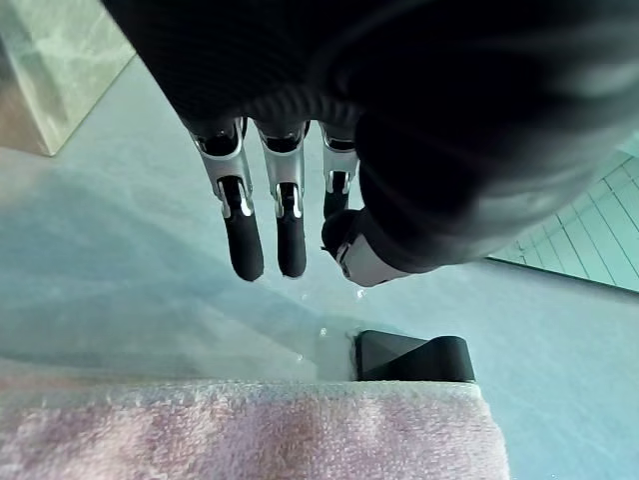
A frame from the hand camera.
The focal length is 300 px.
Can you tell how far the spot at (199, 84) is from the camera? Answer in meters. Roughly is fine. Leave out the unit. 0.07
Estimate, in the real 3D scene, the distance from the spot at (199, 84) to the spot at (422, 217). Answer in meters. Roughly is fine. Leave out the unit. 0.06
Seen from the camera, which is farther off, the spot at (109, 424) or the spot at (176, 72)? spot at (109, 424)
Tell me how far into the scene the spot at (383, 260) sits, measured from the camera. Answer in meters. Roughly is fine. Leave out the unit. 0.10
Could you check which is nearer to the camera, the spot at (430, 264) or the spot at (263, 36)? spot at (263, 36)
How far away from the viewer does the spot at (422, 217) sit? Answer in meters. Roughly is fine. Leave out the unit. 0.07
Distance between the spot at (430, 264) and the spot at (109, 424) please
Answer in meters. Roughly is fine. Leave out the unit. 0.12
